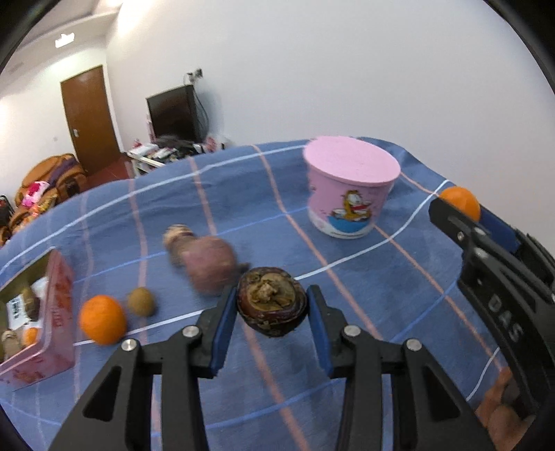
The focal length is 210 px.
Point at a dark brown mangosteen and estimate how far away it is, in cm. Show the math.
Pixel: (271, 301)
Opposite edges: (248, 325), (291, 276)
Span in the image = sqrt((291 - 248)**2 + (325 - 276)**2) = 65 px
Real span ~ 3.5 cm
Distance from the camera = focal length * real span / span in the image = 210 * 3.5 / 65 = 11.3 cm
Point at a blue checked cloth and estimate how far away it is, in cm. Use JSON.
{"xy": [364, 295], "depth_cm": 17.1}
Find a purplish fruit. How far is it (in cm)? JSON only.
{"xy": [208, 265], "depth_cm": 15.2}
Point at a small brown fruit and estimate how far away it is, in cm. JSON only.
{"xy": [141, 301], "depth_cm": 14.7}
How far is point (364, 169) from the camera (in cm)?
17.7
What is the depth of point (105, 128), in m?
2.64
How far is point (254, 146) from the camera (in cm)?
28.0
